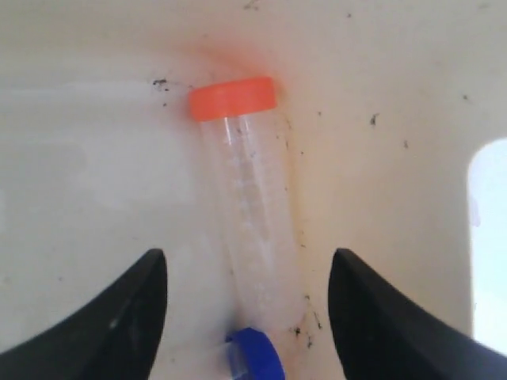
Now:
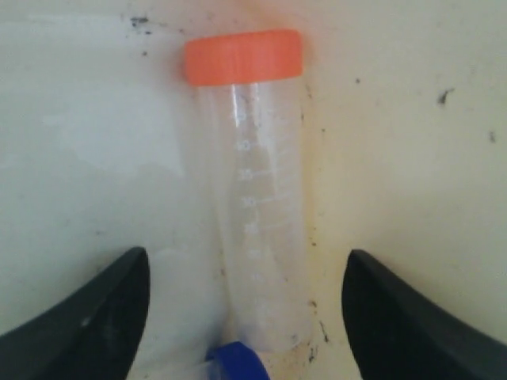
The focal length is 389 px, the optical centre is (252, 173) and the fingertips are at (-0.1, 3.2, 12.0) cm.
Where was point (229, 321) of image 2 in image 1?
[241, 313]
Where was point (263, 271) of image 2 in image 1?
[260, 264]
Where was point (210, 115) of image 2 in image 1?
[210, 142]
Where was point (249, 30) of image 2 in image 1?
[235, 79]
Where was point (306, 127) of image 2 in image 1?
[289, 151]
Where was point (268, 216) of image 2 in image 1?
[258, 216]
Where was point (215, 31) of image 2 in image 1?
[215, 83]
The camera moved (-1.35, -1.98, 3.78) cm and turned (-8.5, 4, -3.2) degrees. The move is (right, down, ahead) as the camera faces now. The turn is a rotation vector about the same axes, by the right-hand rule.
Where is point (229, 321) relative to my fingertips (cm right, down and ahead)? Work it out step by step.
Same point in image 1: (241, 313)
Lens distortion: small
Corrected for the turn = (241, 313) rotated by (8.5, -4, 3.2) degrees = (209, 250)
Parallax in y = 250 - 321 = -71 px
Pixels from centre = 250 - 173 = 77 px
Depth = (focal length * move down - pixels from centre * move ahead) / parallax = (389 * (-1.98) - 77 * 3.78) / (-71) = (-770.22 - 291.06) / (-71) = -1061.28 / (-71) = 14.9 cm
Right of the camera = (x - centre x) * depth / focal length = (229 - 252) * 14.9 / 389 = -0.9 cm
Down from the camera = (y - centre y) * depth / focal length = (321 - 173) * 14.9 / 389 = 5.7 cm
Offset = (right, down, depth) - fingertips = (-0.9, 5.7, 14.9) - (-0.1, 3.2, 12.0) = (-0.8, 2.5, 2.9) cm
Between the fingers? no
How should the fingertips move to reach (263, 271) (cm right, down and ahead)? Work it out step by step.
Same point in image 1: (260, 264)
Lens distortion: small
Corrected for the turn = (260, 264) rotated by (8.5, -4, 3.2) degrees = (230, 204)
Parallax in y = 204 - 271 = -67 px
Pixels from centre = 204 - 173 = 31 px
Depth = (focal length * move down - pixels from centre * move ahead) / parallax = (389 * (-1.98) - 31 * 3.78) / (-67) = (-770.22 - 117.18) / (-67) = -887.4 / (-67) = 13.2 cm
Right of the camera = (x - centre x) * depth / focal length = (263 - 252) * 13.2 / 389 = 0.4 cm
Down from the camera = (y - centre y) * depth / focal length = (271 - 173) * 13.2 / 389 = 3.3 cm
Offset = (right, down, depth) - fingertips = (0.4, 3.3, 13.2) - (-0.1, 3.2, 12.0) = (0.5, 0.1, 1.2) cm
Between the fingers? maybe
